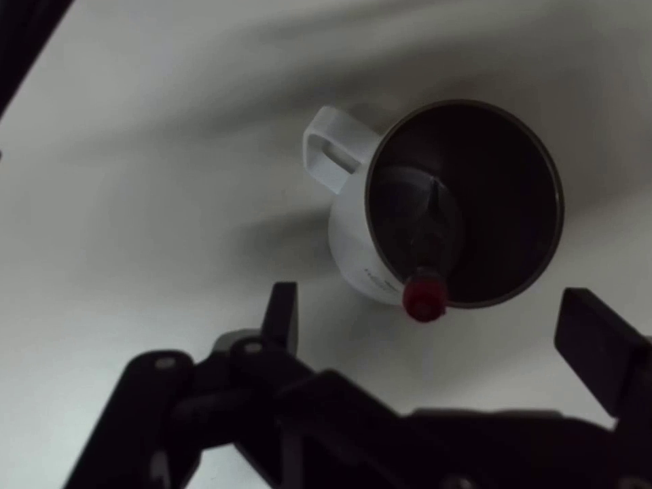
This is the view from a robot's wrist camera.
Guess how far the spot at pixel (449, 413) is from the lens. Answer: Its depth is about 101 mm.
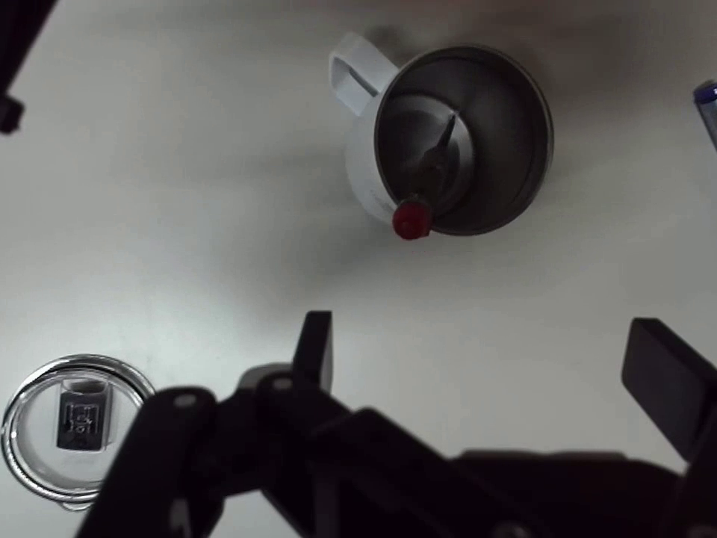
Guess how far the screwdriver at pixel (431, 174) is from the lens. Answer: Its depth is about 244 mm.
